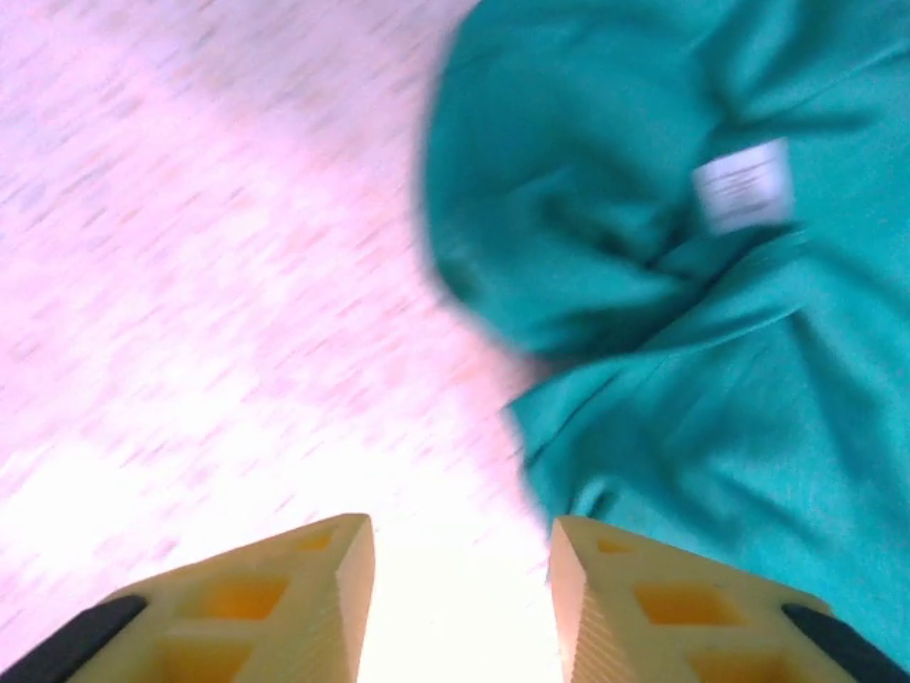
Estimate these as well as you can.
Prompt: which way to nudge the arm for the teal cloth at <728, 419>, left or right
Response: Right, I think.

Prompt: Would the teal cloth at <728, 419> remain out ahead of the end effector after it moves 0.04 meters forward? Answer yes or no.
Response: yes

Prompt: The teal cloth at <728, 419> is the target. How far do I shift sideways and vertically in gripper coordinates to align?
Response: Go 0.098 meters to the right and 0.045 meters down.

